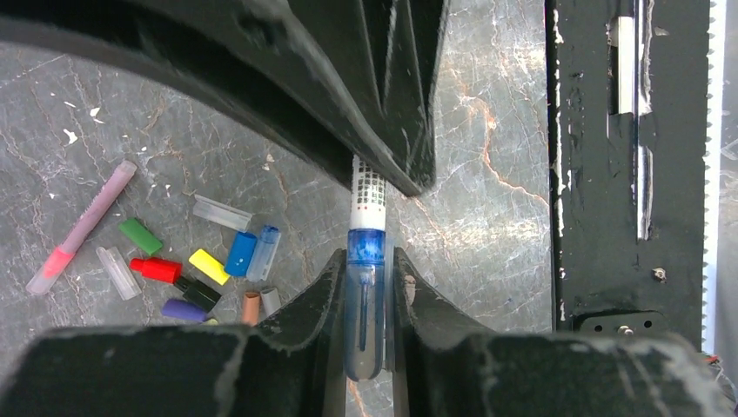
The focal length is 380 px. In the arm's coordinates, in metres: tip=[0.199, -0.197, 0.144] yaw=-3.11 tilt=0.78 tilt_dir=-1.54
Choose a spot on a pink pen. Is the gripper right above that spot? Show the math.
Pink pen: at (65, 251)
Spot straight below the gripper: (369, 256)
Offset right in the picture ≈ -0.222 m
Offset up in the picture ≈ -0.021 m
Picture right, in the arm's axes = (cos(yaw), sin(yaw)) = (cos(-3.11), sin(-3.11)) = (-1.000, -0.032)
Picture up, in the arm's axes = (-sin(yaw), cos(yaw)) = (0.032, -1.000)
Move = offset right × picture right + offset up × picture up = -0.222 × (-1.000, -0.032) + (-0.021) × (0.032, -1.000) = (0.221, 0.028) m
New position = tip + move = (0.199, -0.197) + (0.221, 0.028) = (0.420, -0.169) m
Length of the move = √(0.221² + 0.028²) = 0.223 m
Lined up (within 0.02 m)? 0.223 ≥ 0.02, so no
